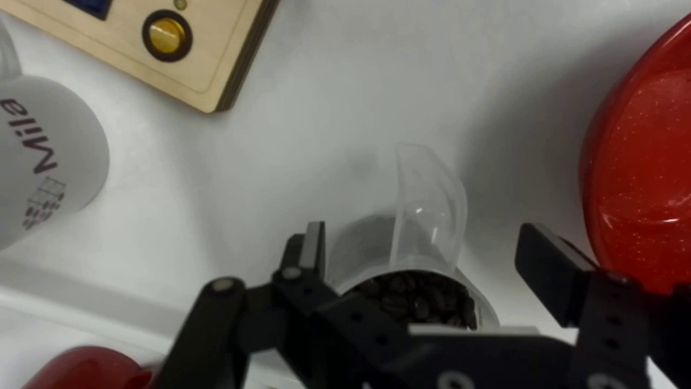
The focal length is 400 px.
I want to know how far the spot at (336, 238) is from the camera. 241 millimetres
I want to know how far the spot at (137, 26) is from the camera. 182 millimetres
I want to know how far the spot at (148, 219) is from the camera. 238 millimetres
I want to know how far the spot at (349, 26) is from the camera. 211 millimetres
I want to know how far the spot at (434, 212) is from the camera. 221 millimetres
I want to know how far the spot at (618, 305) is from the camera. 99 millimetres
